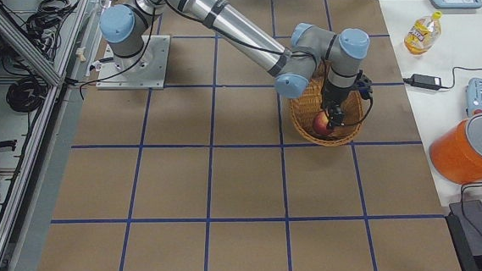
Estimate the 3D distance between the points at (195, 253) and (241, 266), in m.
0.138
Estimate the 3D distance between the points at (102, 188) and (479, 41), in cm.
163.4
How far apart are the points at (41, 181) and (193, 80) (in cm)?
129.1
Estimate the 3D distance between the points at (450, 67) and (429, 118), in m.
0.290
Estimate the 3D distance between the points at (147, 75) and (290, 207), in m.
0.701
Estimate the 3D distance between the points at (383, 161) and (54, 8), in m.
2.405
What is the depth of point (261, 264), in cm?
88.7
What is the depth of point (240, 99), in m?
1.152
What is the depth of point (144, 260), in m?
0.893
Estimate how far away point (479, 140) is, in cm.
92.9
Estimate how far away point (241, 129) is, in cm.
109.3
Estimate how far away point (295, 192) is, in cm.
98.3
